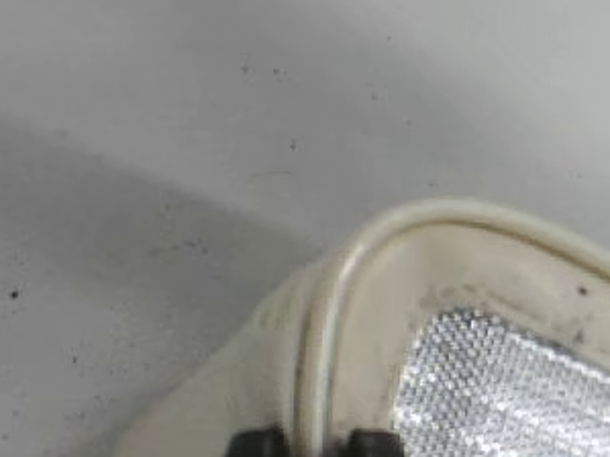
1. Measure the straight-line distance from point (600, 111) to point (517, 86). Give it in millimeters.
It's about 20 mm.
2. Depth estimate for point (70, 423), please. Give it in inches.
I'd estimate 7.0 in.
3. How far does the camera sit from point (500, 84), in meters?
Roughly 0.215 m.
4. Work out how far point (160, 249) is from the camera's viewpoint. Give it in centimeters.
Its depth is about 18.8 cm.
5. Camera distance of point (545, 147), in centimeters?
21.5 cm or so.
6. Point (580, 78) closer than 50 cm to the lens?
Yes.
